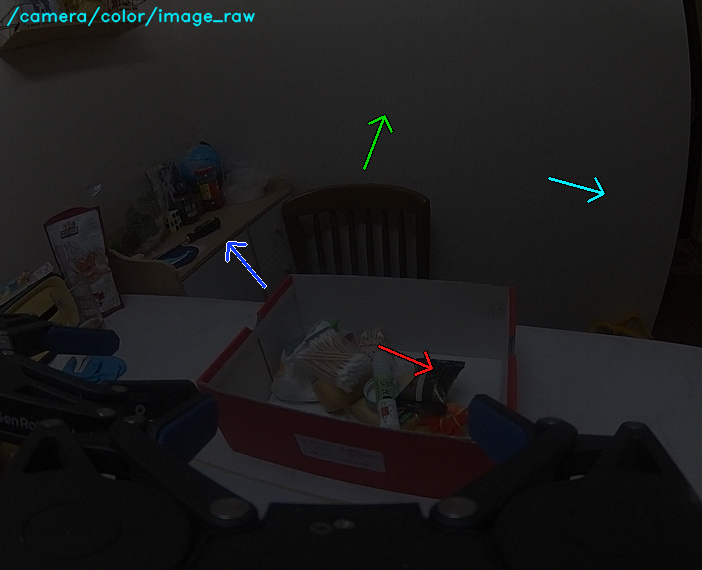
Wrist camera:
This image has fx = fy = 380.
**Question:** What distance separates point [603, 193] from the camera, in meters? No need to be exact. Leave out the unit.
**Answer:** 0.96

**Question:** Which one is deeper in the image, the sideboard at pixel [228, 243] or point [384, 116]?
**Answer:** point [384, 116]

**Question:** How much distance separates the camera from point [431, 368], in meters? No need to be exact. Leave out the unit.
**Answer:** 0.38

